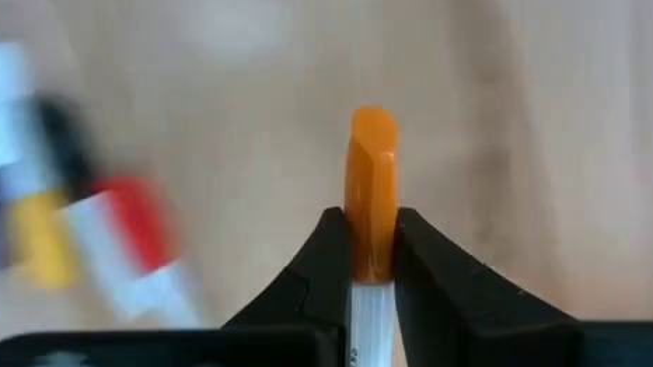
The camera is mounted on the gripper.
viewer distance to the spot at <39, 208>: 16 centimetres
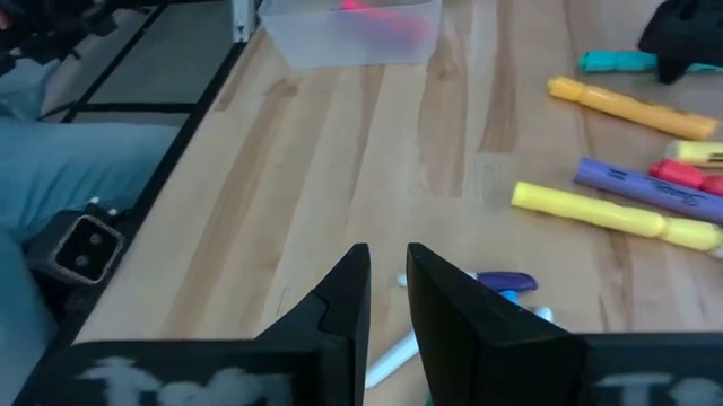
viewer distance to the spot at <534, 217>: 27 centimetres
